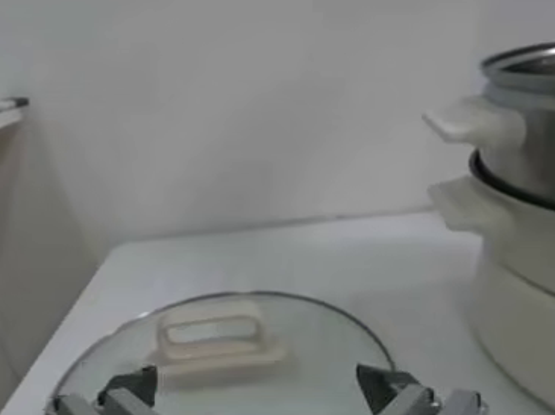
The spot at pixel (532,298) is 3.2 inches above the tabletop.
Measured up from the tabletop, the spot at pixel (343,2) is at 10.8 inches.
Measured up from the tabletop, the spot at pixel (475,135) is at 7.3 inches.
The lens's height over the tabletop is 10.4 inches.
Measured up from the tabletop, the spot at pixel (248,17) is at 10.8 inches.
